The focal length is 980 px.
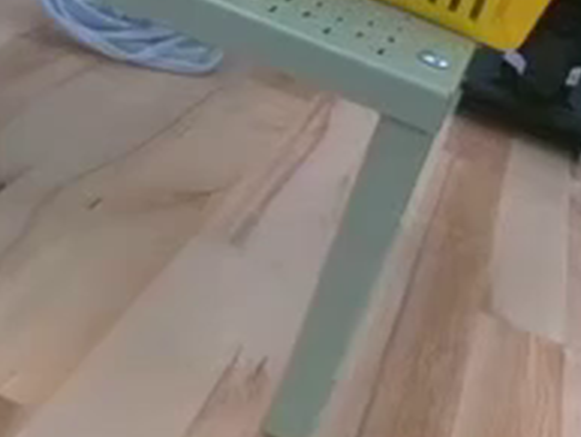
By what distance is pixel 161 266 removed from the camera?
1.347 ft

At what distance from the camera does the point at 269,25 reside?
0.877 ft

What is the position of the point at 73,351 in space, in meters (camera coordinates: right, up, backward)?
(-0.075, -0.047, -0.345)

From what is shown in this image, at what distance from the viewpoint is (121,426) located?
12.46 inches

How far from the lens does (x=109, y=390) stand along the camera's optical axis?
13.03 inches

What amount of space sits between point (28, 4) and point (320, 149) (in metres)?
0.214

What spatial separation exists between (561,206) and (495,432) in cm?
26.9

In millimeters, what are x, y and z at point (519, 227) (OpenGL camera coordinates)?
(132, -6, -557)

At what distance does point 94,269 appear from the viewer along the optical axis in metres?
0.394

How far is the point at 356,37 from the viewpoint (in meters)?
0.282

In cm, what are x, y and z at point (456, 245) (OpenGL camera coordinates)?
(8.8, -1.5, -51.1)

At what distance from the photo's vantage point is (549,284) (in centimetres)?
50.2

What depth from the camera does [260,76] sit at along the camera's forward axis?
0.651 metres

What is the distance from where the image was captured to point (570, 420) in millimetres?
392

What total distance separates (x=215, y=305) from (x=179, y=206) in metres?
0.080
